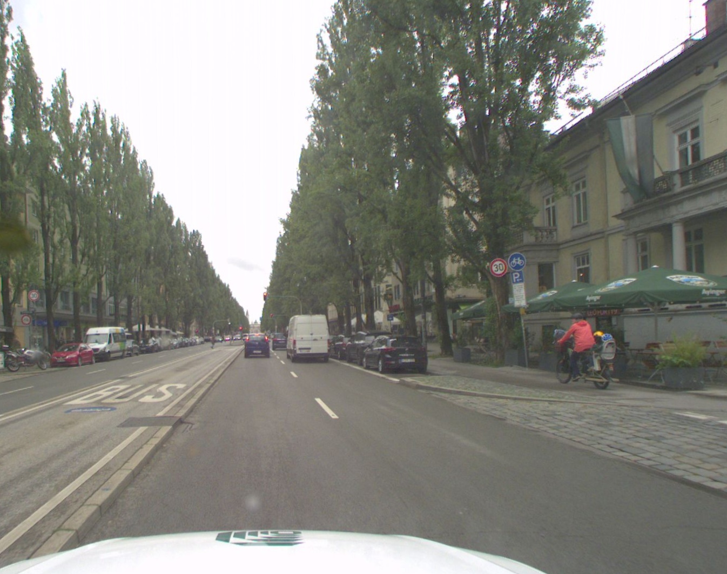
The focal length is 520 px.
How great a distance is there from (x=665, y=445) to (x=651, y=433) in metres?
0.72

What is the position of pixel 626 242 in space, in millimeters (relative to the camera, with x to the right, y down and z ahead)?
(10963, -1756, 25999)

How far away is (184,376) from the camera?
17240mm

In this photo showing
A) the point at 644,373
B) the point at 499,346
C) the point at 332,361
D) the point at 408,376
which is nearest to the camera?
the point at 644,373

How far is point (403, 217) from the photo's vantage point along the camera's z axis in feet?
81.0

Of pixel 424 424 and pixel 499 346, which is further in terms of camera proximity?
pixel 499 346

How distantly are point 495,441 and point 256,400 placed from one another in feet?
19.2

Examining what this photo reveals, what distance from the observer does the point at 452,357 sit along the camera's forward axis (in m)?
27.1

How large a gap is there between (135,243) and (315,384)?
174ft

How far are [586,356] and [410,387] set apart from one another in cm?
410

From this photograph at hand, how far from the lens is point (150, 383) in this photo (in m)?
14.4

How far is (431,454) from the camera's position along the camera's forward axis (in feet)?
22.0

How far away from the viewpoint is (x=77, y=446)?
6.01 metres

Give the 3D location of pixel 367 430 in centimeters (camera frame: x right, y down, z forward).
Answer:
(1, 219, 813)

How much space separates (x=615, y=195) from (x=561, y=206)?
4.20 meters

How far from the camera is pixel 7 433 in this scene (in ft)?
22.7

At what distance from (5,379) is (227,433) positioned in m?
18.0

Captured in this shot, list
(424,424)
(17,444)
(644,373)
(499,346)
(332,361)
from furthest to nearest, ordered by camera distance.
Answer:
(332,361) > (499,346) > (644,373) > (424,424) > (17,444)

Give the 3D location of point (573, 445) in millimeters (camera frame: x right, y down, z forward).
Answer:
(2605, 2051, 7356)

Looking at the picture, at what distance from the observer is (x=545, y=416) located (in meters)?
9.55

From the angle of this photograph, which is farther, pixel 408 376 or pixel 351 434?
pixel 408 376

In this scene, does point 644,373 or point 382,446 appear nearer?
point 382,446

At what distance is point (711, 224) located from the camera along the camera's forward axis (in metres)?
21.8
